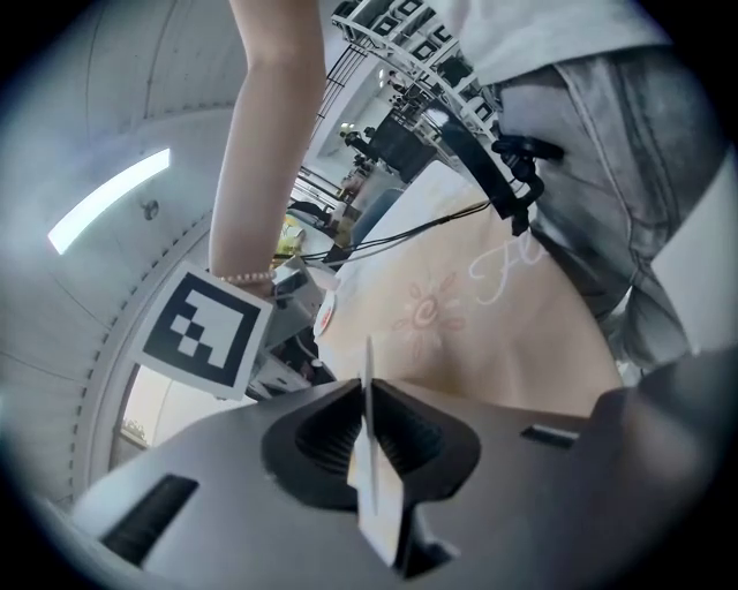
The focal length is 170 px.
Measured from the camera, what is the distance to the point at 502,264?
0.150 m

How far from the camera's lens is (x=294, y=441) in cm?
3.6

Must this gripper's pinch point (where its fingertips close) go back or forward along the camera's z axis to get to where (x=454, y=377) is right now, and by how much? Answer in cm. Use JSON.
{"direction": "forward", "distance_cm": 3.6}

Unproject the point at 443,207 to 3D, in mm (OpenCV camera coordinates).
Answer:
(139, -155, 284)

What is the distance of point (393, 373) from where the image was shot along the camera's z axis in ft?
0.702

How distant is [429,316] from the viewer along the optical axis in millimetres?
208

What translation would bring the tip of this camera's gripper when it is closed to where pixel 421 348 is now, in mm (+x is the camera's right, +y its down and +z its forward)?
(57, 13, 87)

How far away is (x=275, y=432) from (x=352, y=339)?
32.4cm

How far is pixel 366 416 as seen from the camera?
0.268 feet

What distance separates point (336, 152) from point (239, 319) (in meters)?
5.485

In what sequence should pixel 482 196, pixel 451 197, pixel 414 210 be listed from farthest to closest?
1. pixel 414 210
2. pixel 451 197
3. pixel 482 196

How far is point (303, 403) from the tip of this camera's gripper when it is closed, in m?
0.064

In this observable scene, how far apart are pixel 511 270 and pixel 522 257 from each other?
1.7 centimetres

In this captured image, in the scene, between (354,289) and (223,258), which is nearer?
(223,258)

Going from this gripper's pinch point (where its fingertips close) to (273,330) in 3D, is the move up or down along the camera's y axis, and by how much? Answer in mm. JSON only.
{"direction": "up", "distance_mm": 21}

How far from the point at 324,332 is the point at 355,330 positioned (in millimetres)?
196

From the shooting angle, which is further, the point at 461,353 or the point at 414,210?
the point at 414,210

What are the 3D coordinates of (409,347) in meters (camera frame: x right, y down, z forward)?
(0.055, 0.069, 0.213)

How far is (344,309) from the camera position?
465 mm

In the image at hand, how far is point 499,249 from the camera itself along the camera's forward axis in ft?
0.518

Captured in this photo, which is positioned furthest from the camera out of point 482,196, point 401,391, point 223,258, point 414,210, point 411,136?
point 411,136

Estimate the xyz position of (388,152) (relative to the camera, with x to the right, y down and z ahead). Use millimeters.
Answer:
(279, -1841, 1911)

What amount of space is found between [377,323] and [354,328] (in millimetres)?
83

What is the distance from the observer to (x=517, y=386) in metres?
0.096

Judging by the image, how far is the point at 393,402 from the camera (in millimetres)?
65

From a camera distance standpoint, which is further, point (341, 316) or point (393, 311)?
point (341, 316)

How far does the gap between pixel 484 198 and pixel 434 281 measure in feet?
0.483
